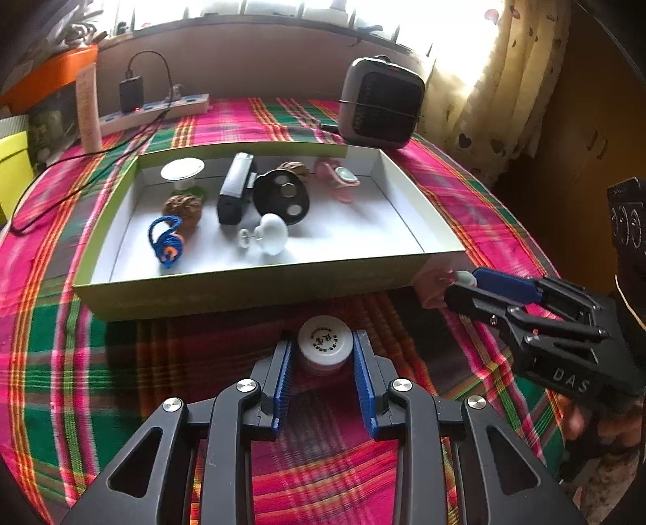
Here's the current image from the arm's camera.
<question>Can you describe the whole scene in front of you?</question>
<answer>I see a table with a colourful plaid cloth, and a shallow open box on it holding several small items, including a bundle of blue cord and a black round object. A small white round container sits between my gripper's jaws, and another robotic gripper reaches in from the right. Behind the box are a grey boxy device, a power strip and a bright window with a patterned curtain.</answer>
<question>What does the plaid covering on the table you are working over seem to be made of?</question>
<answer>Woven fabric</answer>
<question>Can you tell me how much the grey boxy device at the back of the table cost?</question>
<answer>I can't tell its price from what I see.</answer>
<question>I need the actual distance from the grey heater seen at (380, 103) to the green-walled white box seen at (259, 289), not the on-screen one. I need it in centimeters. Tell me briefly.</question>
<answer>Around 30.2 cm.</answer>
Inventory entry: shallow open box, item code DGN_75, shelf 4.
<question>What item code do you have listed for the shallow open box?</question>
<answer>DGN_75</answer>
